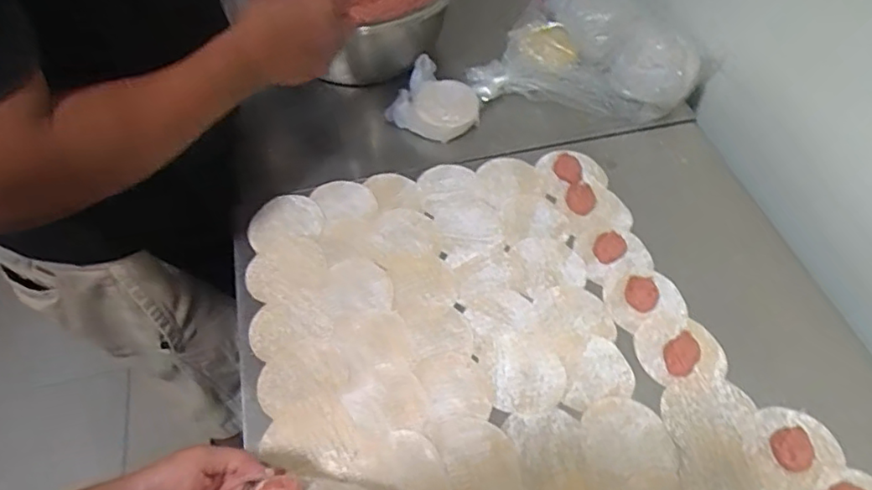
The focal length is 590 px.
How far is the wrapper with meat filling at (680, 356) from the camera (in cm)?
58.2
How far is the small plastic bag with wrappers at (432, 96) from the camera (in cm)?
77.5
